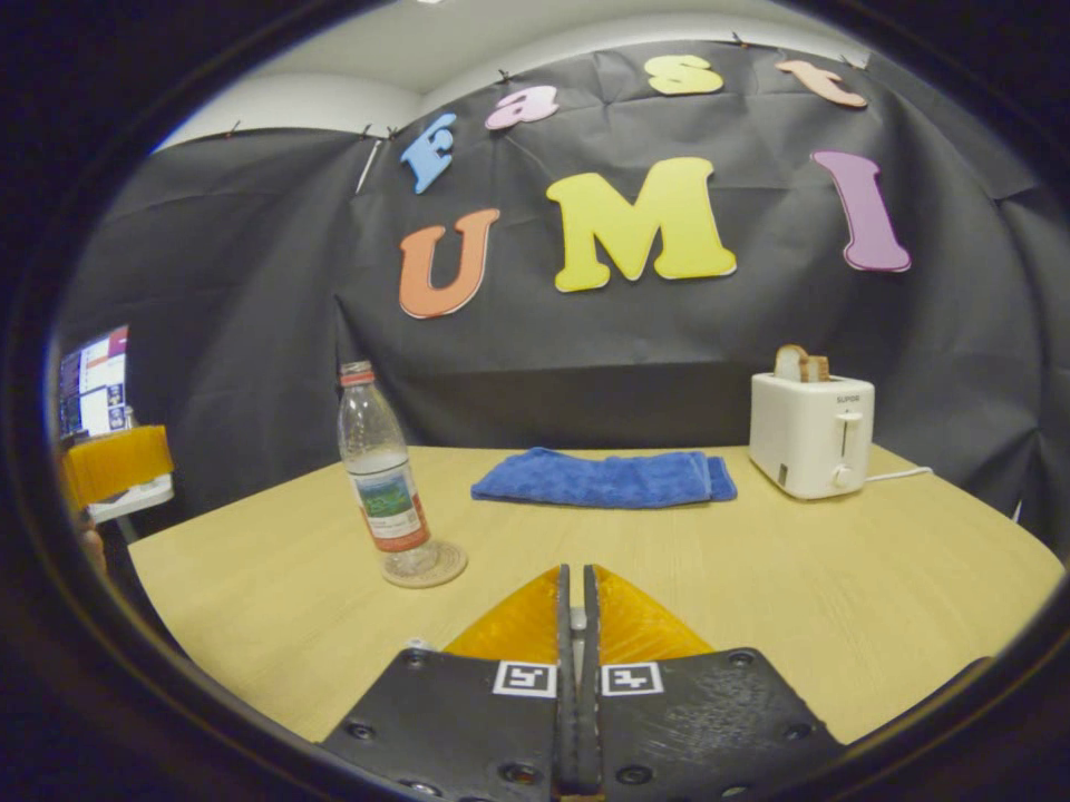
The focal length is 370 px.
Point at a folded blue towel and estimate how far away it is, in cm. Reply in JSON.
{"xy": [605, 476], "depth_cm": 55.2}
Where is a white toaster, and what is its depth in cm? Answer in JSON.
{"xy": [811, 434], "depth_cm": 37.8}
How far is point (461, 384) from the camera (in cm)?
81.7
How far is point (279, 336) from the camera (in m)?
0.766
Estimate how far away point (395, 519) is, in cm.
29.4
